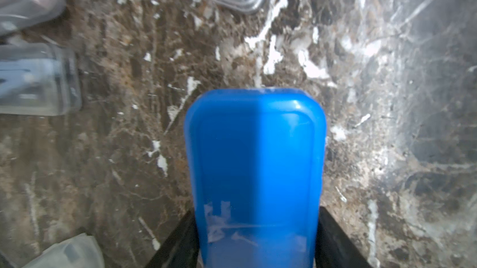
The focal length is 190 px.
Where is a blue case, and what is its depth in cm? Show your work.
Position in the image: (255, 133)
Edges: (191, 184), (321, 184)
Apparent span = 321 − 191 = 130 px
Physical span ≈ 4.7 cm
Distance = focal length × physical span ÷ apparent span = 190 × 4.7 ÷ 130 = 6.9 cm
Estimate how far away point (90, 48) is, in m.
0.133
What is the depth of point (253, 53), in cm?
11.0
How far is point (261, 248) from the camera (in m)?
0.075
